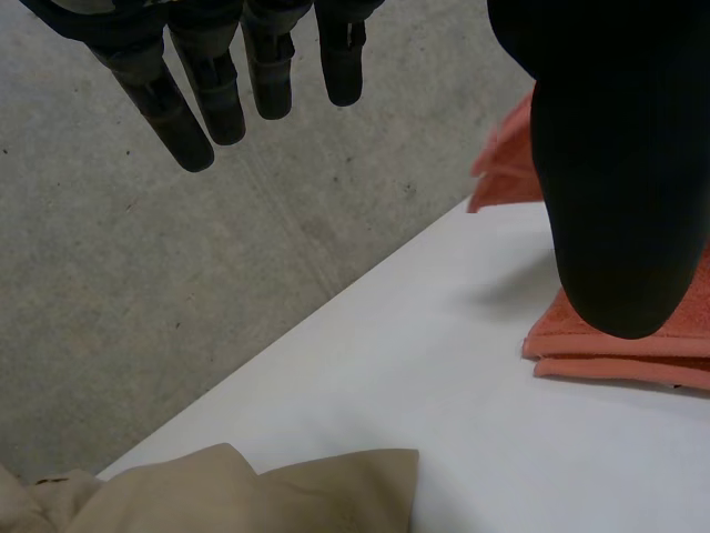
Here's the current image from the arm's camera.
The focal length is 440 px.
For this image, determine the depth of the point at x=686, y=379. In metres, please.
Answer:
It's roughly 0.256 metres from the lens.
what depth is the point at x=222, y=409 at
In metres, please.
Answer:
Estimated at 0.538 metres.
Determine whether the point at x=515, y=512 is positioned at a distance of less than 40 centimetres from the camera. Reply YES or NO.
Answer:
YES
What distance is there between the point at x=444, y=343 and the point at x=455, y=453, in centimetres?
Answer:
About 13.7 centimetres, straight-line.
